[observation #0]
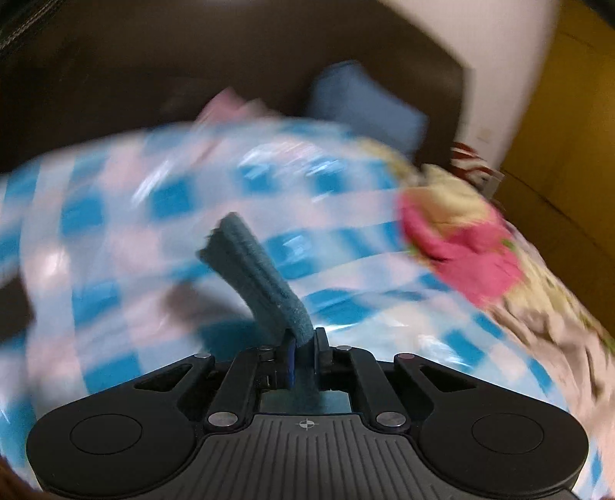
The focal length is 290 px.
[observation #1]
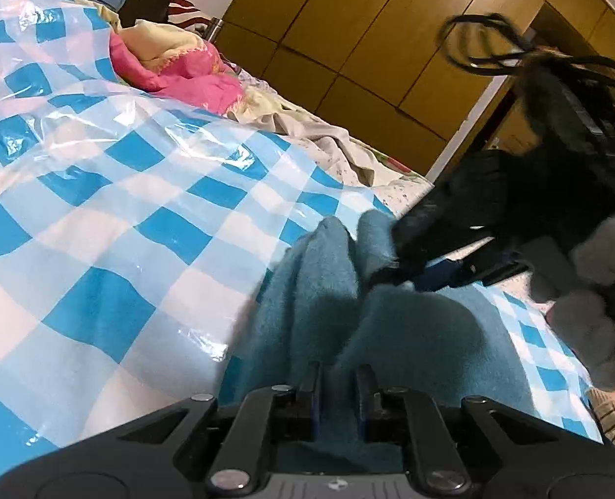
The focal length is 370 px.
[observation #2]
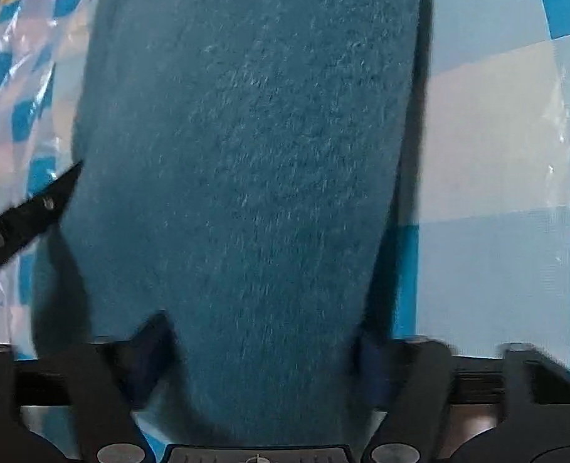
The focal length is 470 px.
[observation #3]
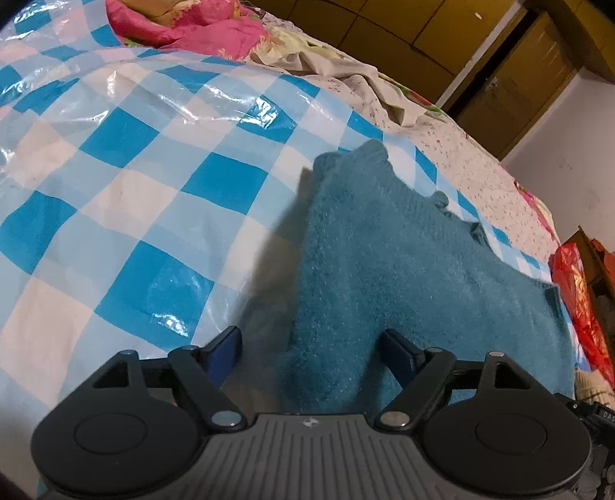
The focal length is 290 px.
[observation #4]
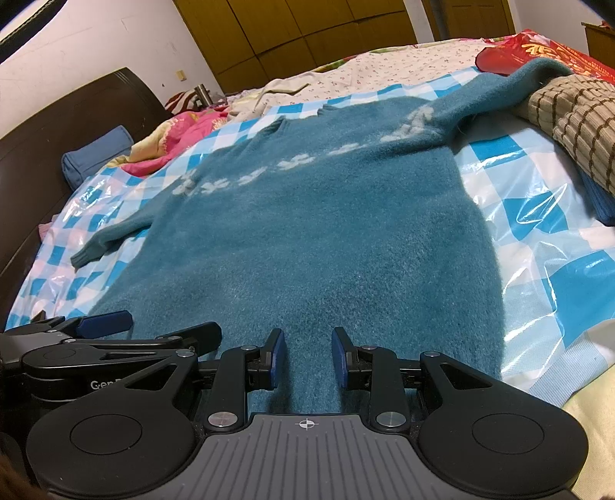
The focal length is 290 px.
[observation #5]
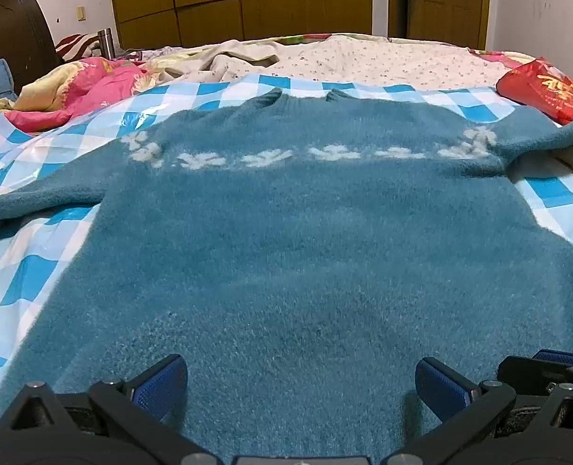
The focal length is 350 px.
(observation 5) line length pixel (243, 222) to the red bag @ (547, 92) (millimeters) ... 693
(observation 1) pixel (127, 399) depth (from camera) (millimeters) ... 149
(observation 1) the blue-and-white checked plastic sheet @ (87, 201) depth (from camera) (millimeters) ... 257
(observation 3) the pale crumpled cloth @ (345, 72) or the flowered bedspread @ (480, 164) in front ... pale crumpled cloth
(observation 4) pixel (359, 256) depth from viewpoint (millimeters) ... 194
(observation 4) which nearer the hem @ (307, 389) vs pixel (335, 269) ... hem @ (307, 389)
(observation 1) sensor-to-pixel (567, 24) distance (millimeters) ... 1724
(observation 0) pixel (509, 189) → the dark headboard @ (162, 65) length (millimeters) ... 2089
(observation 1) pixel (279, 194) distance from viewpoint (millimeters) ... 456
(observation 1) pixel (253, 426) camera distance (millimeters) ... 77
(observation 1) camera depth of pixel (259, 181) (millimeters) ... 461
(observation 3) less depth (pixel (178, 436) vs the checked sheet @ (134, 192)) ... pixel (178, 436)
